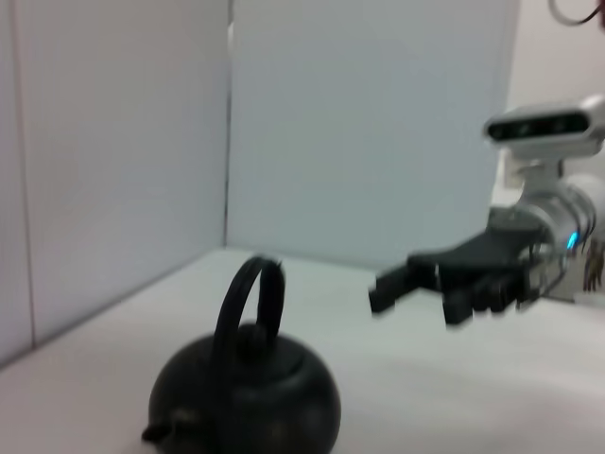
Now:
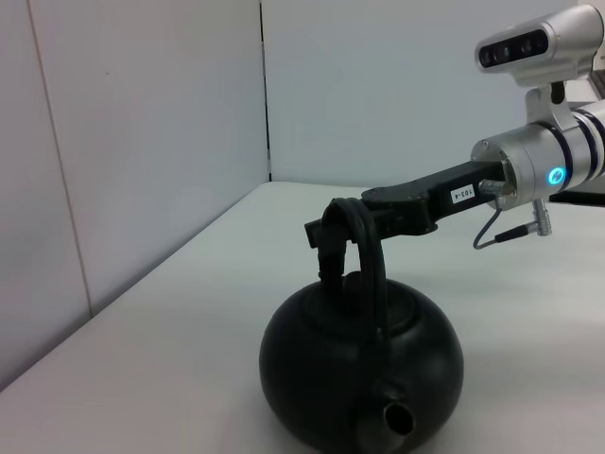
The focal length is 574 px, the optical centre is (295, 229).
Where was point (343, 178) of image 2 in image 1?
[293, 248]
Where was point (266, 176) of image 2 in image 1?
[220, 241]
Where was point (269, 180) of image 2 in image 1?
[224, 244]
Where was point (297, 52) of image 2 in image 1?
[261, 131]
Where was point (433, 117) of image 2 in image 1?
[377, 201]
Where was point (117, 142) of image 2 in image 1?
[83, 187]
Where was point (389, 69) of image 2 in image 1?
[342, 154]
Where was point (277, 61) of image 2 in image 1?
[242, 136]
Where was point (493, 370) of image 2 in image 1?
[403, 424]
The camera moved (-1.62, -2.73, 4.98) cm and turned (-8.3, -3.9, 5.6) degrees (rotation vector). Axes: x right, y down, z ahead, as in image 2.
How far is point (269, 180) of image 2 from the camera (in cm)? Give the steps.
Same point in image 1: (224, 244)
Lens distortion: small
Without the rotation = (224, 244) rotated by (8.3, 3.9, -5.6) degrees = (261, 166)
Parallax in y = 166 - 180 = -14 px
Pixels from centre = 166 - 229 = -63 px
Depth = (focal length * move down - pixels from centre * move ahead) / parallax = (574 * (-2.73) - (-63) * 4.98) / (-14) = (-1567.02 - (-313.74)) / (-14) = -1253.28 / (-14) = 89.5 cm
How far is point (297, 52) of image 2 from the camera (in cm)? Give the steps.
Same point in image 1: (261, 131)
Lens distortion: small
Without the rotation = (261, 131) rotated by (8.3, 3.9, -5.6) degrees = (286, 45)
Parallax in x = 286 - 297 = -11 px
Pixels from centre = 286 - 295 = -9 px
Depth = (focal length * move right - pixels from centre * move ahead) / parallax = (574 * (-1.62) - (-9) * 4.98) / (-11) = (-929.88 - (-44.82)) / (-11) = -885.06 / (-11) = 80.5 cm
